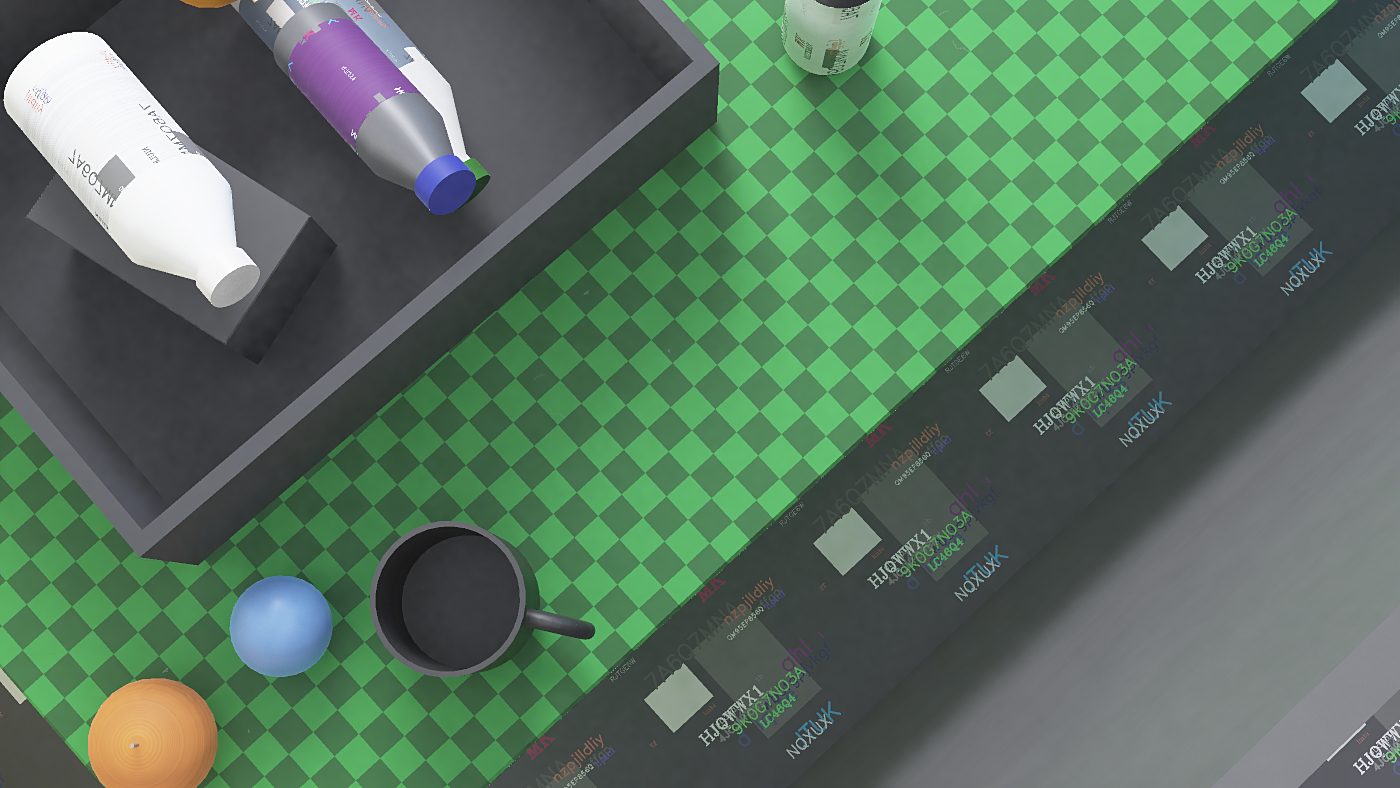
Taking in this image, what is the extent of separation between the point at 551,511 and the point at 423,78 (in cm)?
25.8

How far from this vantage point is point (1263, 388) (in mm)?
1476

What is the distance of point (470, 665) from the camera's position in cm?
111.4

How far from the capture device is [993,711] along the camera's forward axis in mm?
1171

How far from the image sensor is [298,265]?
3.593 ft

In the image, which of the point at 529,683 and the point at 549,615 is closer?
the point at 549,615

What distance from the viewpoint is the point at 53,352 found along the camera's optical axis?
1136mm

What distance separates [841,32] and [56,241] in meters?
0.476

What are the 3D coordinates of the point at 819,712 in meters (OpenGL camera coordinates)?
(0.107, -0.285, -1.735)

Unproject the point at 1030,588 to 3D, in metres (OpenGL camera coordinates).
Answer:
(0.266, -0.156, -1.560)

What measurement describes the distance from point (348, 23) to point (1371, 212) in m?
1.098

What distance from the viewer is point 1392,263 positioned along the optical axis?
1.507 meters

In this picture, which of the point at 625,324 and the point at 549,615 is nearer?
the point at 549,615

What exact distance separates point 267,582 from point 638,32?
373mm

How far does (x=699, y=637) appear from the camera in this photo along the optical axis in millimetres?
1743

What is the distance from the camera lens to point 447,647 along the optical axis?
1.115 meters

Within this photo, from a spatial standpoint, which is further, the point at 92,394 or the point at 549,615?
the point at 92,394
